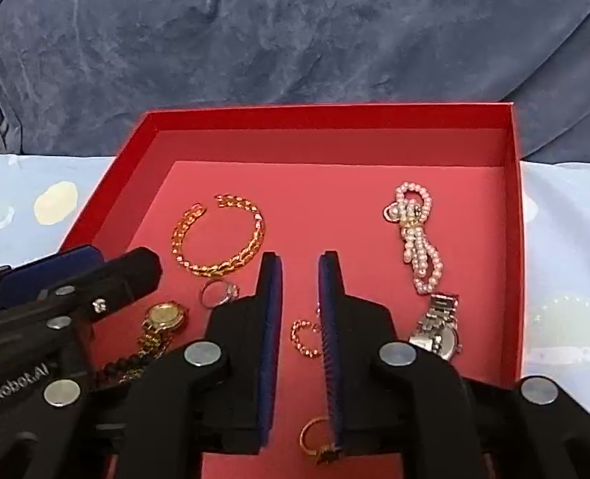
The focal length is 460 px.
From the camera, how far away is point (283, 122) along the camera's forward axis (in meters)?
0.272

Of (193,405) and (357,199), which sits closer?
(193,405)

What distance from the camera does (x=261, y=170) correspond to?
30.6 cm

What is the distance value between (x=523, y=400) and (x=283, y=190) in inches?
9.23

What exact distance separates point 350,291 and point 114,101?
0.850 metres

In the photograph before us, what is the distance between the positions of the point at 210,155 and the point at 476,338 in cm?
21.4

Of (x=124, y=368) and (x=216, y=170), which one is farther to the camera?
(x=216, y=170)

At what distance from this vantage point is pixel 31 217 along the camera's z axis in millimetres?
345

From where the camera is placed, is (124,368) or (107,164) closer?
(124,368)

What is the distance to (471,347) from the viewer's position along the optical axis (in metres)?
0.203

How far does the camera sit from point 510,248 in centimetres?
20.7

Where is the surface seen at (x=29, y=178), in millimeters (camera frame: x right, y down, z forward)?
(-250, -47, 380)

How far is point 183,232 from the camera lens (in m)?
0.292

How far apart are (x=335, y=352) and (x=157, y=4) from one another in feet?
2.631

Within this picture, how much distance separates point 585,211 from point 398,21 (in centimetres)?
49.5

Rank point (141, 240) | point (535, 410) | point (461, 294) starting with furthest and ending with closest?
point (141, 240), point (461, 294), point (535, 410)

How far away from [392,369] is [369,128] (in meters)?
0.200

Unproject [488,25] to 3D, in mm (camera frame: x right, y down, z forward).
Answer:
(280, -293, 562)

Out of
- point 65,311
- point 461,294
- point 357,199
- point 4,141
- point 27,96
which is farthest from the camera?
point 4,141

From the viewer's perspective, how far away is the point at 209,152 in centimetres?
31.5

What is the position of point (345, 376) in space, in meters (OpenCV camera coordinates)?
(0.009, 0.026, 0.083)

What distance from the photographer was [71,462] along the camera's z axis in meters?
0.060

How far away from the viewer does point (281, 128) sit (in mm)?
277
